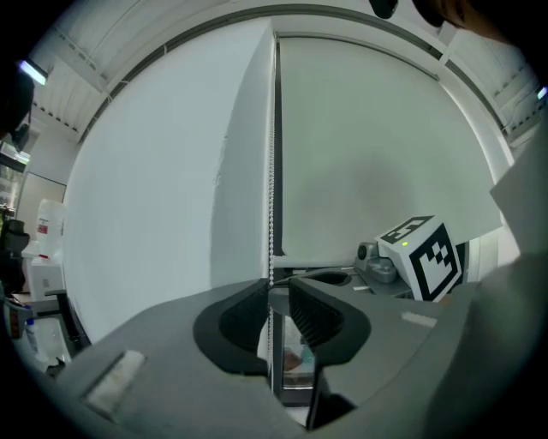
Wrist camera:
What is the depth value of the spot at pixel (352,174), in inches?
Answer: Approx. 9.8 in.
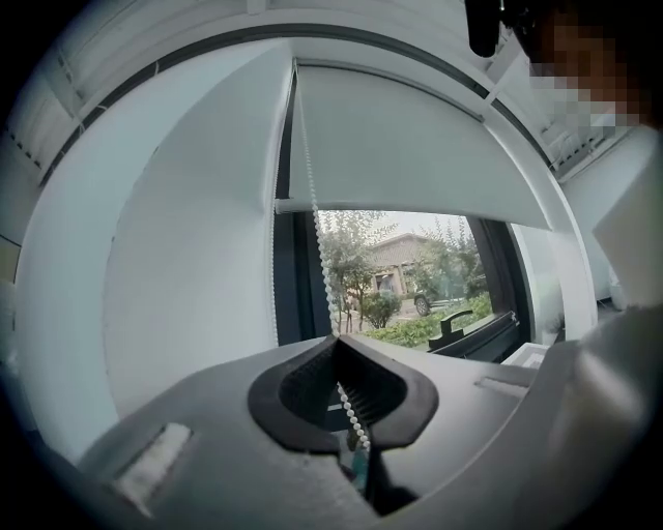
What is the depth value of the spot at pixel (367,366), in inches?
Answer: Approx. 2.9 in.
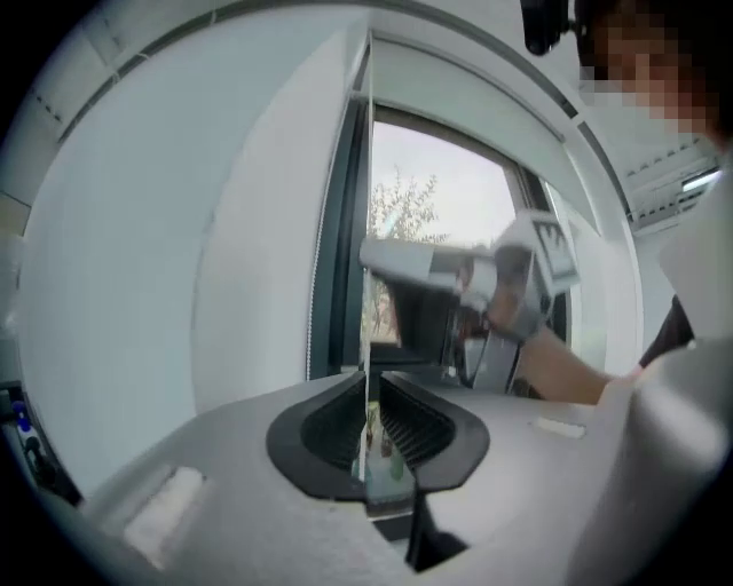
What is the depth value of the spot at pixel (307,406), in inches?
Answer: Approx. 2.4 in.
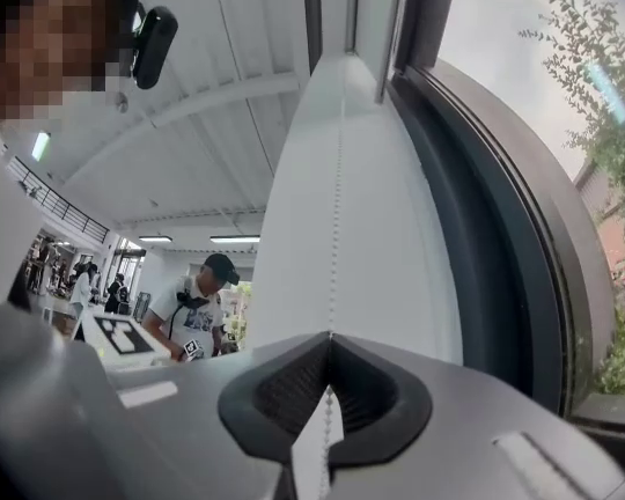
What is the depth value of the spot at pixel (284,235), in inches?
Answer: Approx. 8.0 in.
